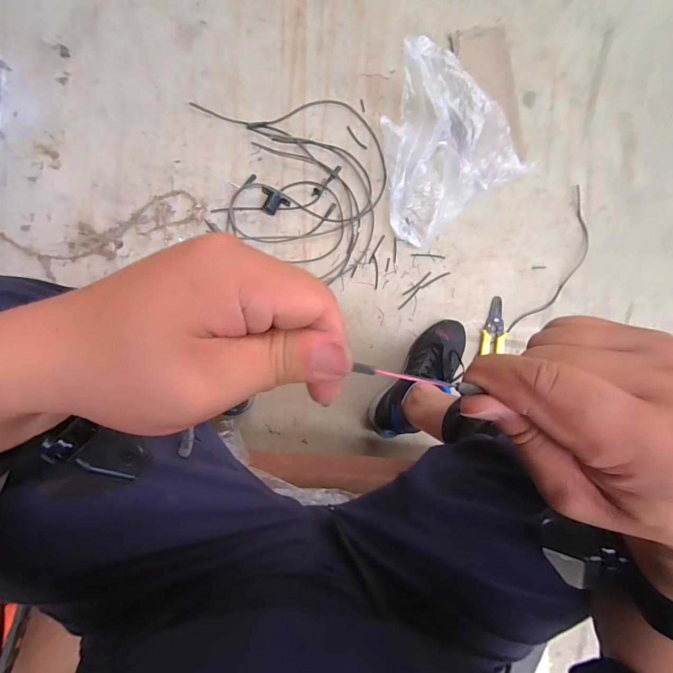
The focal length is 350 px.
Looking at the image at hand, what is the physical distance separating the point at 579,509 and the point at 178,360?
6.28 inches

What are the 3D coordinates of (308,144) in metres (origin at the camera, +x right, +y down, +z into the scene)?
(-0.056, -0.389, 0.703)

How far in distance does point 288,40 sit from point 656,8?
84.5 centimetres

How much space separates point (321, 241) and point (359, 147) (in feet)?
0.687

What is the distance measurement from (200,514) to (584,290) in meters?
0.894

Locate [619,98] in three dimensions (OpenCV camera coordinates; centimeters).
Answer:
(65.5, -55.0, 80.4)

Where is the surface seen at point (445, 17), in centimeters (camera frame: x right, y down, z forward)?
(22.9, -66.9, 72.8)

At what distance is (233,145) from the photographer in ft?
2.269

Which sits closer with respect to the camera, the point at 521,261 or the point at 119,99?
the point at 119,99

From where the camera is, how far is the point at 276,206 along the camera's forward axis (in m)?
0.683

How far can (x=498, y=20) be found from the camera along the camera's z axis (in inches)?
28.67

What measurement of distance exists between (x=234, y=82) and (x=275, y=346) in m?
0.776

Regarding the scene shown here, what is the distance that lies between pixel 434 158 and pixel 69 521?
2.598 feet

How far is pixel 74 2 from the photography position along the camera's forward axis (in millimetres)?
645

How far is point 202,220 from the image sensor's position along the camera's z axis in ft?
2.251

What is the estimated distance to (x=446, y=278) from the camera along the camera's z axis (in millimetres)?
767

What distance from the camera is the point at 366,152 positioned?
2.364ft

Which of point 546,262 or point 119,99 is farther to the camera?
point 546,262

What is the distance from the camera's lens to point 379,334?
0.752 metres

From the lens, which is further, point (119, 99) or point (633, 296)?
point (633, 296)

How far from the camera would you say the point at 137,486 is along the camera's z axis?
280 mm
